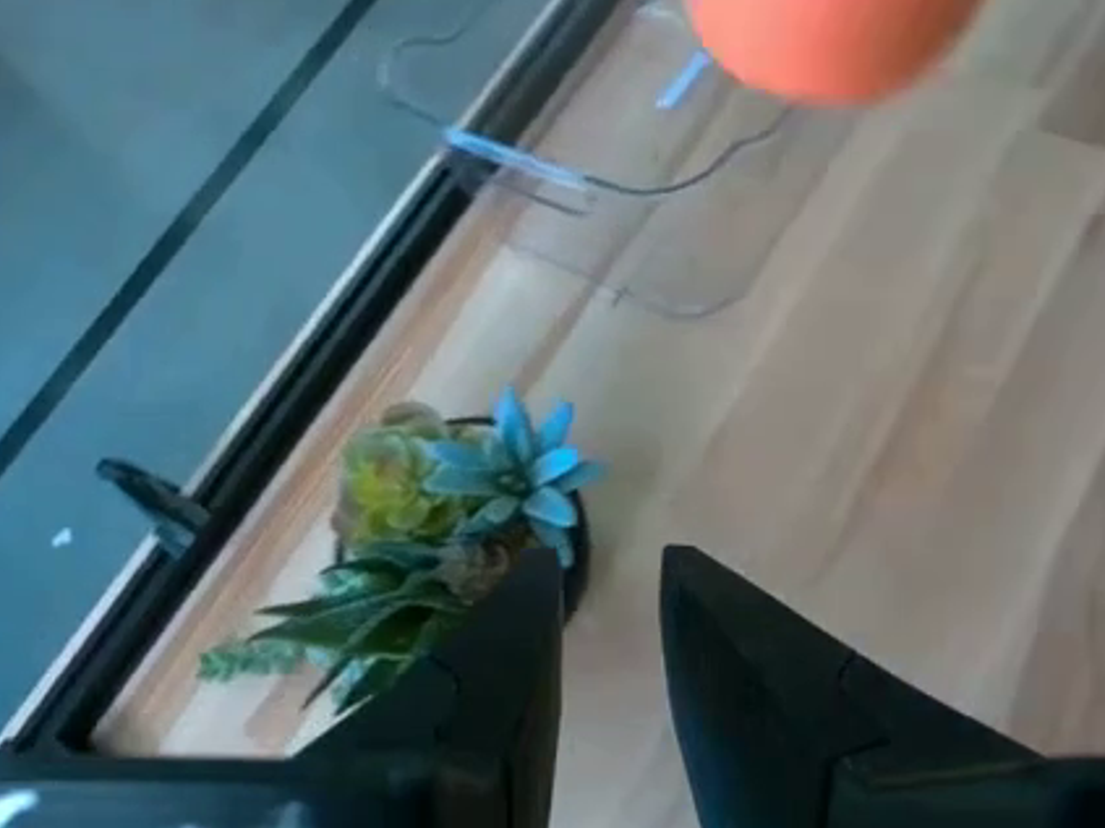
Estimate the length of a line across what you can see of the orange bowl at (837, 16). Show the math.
Real size ≈ 6.9 cm
Edge pixels: (696, 35), (960, 35)
Apparent size = 960 - 696 = 264 px
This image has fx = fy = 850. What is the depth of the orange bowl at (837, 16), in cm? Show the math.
Distance = focal length × real size / apparent size = 850 × 6.9 / 264 = 22.2 cm
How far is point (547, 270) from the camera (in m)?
0.431
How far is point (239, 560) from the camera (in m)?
0.415
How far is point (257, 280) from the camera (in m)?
1.737
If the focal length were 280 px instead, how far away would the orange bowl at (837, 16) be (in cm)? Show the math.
Distance = focal length × real size / apparent size = 280 × 6.9 / 264 = 7.3 cm
